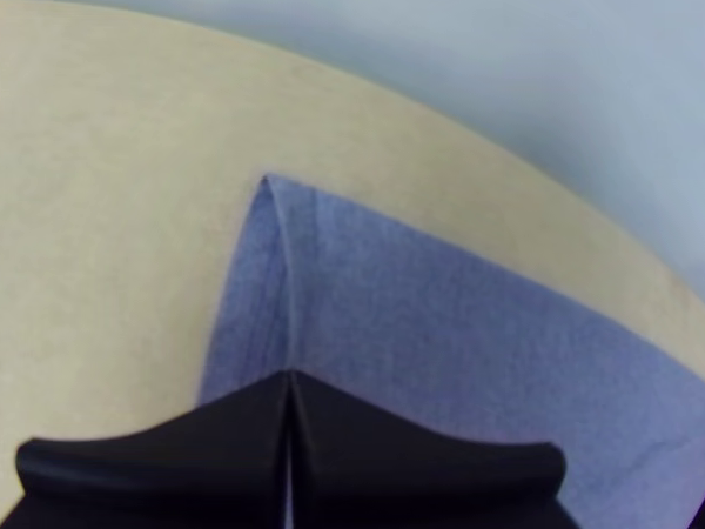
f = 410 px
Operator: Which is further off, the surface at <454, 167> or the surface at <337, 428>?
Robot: surface at <454, 167>
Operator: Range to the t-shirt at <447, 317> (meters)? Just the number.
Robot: 0.178
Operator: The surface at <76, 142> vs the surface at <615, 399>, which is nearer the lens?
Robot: surface at <76, 142>
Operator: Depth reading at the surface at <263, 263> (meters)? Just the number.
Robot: 0.159
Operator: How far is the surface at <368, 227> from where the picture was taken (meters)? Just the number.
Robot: 0.178
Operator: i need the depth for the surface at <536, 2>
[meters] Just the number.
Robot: 0.152
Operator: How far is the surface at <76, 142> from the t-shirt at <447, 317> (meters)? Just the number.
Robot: 0.186
